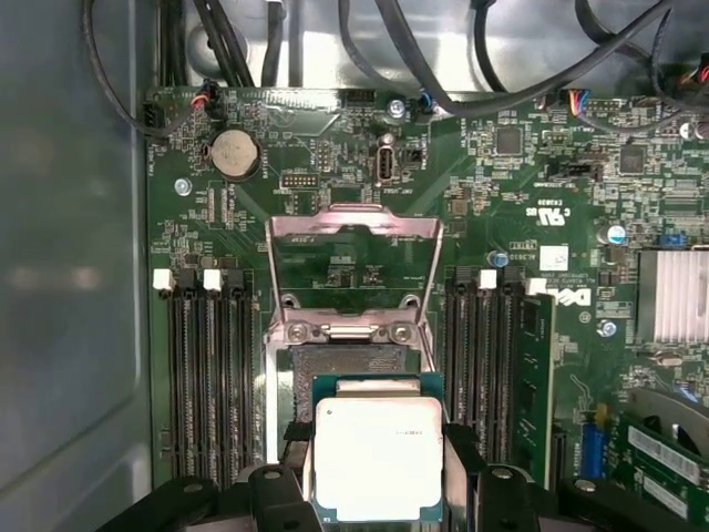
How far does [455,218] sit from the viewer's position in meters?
0.20

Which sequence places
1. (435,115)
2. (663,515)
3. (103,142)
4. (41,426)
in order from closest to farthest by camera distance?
(663,515) < (41,426) < (103,142) < (435,115)

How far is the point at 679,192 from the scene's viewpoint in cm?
20.4

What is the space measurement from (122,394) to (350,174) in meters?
0.14

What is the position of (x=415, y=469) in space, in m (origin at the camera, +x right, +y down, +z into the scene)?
(0.020, 0.065, 0.143)

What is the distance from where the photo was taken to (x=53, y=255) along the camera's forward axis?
136 millimetres

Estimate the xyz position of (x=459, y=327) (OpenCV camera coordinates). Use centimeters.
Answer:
(4.8, 2.6, 20.1)

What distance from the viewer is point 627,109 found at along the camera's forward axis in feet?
0.66

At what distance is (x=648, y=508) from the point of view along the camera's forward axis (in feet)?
0.30

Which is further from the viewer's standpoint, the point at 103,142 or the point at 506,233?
the point at 506,233

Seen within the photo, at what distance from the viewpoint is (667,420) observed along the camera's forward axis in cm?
16.4

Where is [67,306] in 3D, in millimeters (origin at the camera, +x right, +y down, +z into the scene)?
(-95, 12, 143)

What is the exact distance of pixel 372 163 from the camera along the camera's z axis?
0.651ft

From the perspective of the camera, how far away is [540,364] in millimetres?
180

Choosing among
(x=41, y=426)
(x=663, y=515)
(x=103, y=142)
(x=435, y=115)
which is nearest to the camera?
(x=663, y=515)

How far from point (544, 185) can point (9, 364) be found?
0.691ft

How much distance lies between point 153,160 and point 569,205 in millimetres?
191

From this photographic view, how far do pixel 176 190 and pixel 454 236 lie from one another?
12.7 centimetres

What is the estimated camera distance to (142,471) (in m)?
0.20

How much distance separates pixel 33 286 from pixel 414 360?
0.487ft

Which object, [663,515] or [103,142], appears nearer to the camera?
[663,515]

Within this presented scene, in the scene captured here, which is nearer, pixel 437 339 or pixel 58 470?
pixel 58 470

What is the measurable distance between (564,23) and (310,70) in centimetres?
12.6
